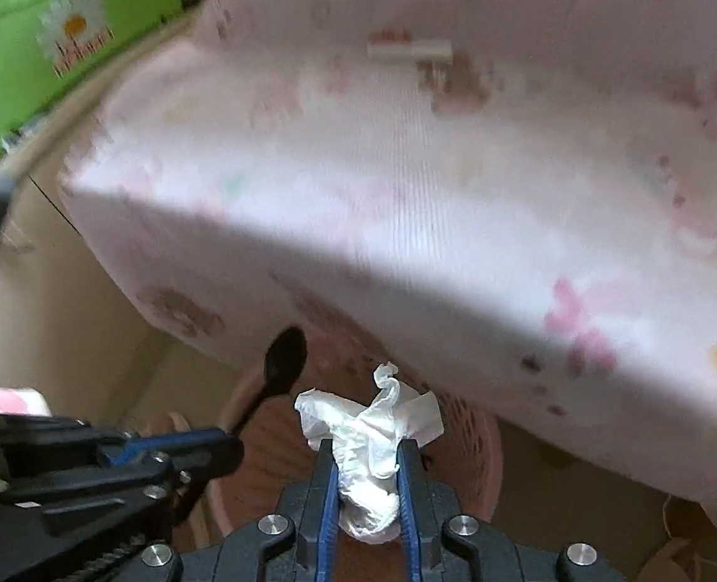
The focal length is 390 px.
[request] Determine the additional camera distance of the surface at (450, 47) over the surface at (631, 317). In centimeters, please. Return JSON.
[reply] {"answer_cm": 10.0}
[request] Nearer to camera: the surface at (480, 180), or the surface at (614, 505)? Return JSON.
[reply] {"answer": "surface at (480, 180)"}
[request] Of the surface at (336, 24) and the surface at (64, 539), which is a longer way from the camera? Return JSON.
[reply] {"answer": "surface at (336, 24)"}
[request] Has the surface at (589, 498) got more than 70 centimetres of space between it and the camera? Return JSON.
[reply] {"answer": false}
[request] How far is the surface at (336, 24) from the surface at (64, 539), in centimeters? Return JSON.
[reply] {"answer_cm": 32.7}
